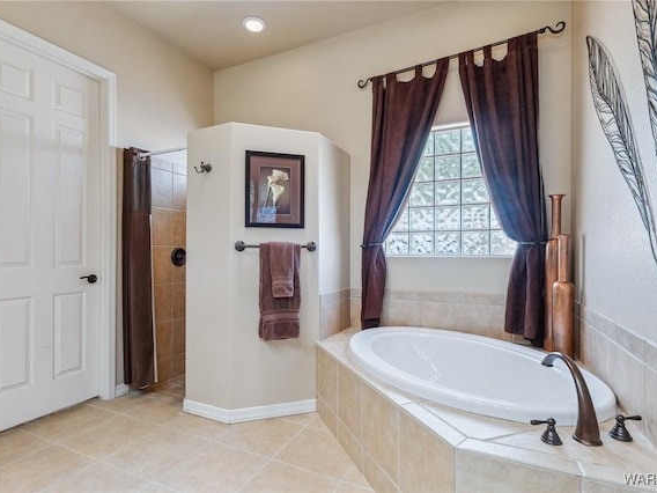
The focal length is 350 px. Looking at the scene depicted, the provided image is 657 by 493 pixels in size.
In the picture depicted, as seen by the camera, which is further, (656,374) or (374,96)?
(374,96)

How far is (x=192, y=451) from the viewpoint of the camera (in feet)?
5.74

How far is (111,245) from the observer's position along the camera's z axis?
7.63ft

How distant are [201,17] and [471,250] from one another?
2558 mm

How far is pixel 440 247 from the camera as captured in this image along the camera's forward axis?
8.20 ft

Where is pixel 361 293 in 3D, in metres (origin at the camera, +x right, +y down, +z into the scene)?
(0.24, 0.35, 2.59)

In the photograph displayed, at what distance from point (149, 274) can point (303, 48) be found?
218 centimetres

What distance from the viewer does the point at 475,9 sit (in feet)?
7.70

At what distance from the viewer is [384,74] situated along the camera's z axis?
2563 mm

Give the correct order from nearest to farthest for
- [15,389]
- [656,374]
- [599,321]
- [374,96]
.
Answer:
[656,374]
[599,321]
[15,389]
[374,96]

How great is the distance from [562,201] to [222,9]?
8.51 ft

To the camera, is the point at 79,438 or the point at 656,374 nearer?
the point at 656,374

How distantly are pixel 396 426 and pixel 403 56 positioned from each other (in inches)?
94.8

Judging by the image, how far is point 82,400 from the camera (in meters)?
2.25

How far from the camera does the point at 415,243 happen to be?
2.56 m

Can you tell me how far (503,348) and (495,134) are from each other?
128cm

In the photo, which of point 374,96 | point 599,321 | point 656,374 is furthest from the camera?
point 374,96

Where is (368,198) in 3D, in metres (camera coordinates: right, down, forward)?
(0.29, -0.35, 2.52)

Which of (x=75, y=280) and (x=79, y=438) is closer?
(x=79, y=438)

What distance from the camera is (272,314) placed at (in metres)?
2.09

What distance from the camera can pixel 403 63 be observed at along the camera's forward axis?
254cm

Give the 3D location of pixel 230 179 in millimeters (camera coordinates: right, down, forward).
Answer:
(-592, -401, 2078)

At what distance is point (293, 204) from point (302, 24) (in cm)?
145
